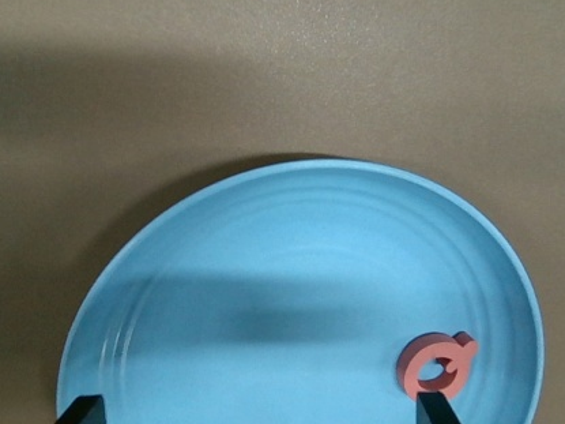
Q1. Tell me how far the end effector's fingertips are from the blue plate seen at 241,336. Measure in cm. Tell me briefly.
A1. That's about 5.8 centimeters.

